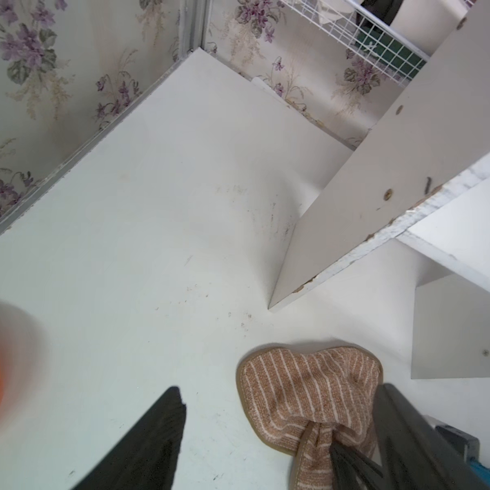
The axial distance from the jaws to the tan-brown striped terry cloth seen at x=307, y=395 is 0.155 meters.
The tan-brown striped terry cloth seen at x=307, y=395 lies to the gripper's right.
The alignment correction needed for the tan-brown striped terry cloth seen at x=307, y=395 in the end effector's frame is 0.030 meters to the right and 0.217 meters down.
